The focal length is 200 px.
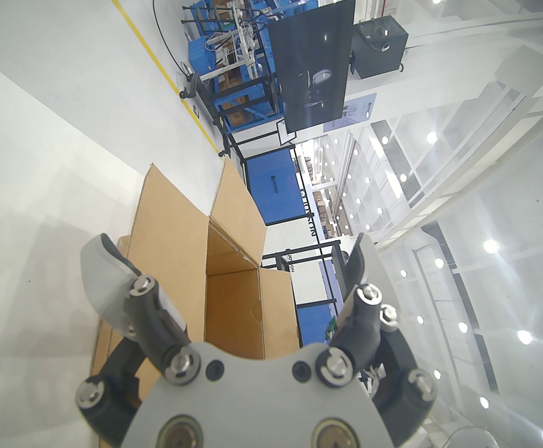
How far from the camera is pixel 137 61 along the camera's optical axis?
149.6 centimetres

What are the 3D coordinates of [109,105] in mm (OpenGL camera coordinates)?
(-894, 729, -1147)

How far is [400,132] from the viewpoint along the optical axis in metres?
4.242

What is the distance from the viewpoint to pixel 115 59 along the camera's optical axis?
49.78 inches

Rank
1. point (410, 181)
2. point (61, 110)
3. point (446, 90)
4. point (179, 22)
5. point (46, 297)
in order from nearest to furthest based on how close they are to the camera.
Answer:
point (46, 297)
point (61, 110)
point (179, 22)
point (446, 90)
point (410, 181)

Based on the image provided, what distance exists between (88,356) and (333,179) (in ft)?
19.510

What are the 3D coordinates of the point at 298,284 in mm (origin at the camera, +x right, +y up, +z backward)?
(601, -877, -3107)

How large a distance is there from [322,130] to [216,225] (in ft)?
12.976

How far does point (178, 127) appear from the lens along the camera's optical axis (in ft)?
6.280

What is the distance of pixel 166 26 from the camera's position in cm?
209.7

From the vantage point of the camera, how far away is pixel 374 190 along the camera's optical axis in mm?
5391

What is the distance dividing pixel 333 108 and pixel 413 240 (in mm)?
4121

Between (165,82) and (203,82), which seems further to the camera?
(203,82)

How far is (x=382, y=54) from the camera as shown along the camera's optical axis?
108.71 inches

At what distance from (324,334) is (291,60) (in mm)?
3372

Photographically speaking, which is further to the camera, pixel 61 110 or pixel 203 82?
pixel 203 82

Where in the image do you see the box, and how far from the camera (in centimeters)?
(238,298), 53.9 centimeters

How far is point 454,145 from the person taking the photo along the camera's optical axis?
3.646 m
